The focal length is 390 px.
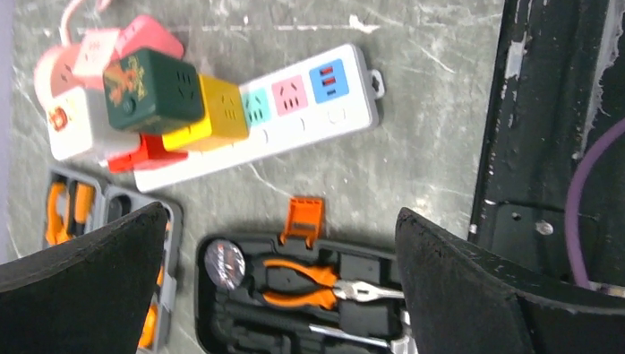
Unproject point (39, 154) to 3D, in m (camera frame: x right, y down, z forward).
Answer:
(-0.430, -0.035, 0.585)

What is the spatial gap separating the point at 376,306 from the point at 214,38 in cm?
33.8

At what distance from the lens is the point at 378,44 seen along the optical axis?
366 mm

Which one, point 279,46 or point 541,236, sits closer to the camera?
point 541,236

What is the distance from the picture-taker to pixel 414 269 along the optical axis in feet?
0.41

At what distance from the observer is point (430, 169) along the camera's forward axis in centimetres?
35.6

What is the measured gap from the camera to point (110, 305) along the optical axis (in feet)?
0.34

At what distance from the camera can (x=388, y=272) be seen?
14.44 inches

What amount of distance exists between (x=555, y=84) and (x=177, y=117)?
0.30 metres

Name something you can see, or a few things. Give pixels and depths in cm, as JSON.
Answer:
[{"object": "black tool case", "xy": [311, 317], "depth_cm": 39.7}]

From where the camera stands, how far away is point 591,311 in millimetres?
53

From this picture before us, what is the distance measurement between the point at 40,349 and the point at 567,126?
0.35 metres

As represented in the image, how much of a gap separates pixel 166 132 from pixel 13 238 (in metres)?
0.49

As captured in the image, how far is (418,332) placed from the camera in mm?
123

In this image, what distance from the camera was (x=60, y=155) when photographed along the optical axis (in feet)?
1.11

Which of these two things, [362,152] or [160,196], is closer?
[362,152]

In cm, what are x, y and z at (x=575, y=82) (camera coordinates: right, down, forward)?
(20.4, -7.4, 30.5)

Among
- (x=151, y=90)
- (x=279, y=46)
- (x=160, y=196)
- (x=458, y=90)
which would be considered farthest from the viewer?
(x=160, y=196)
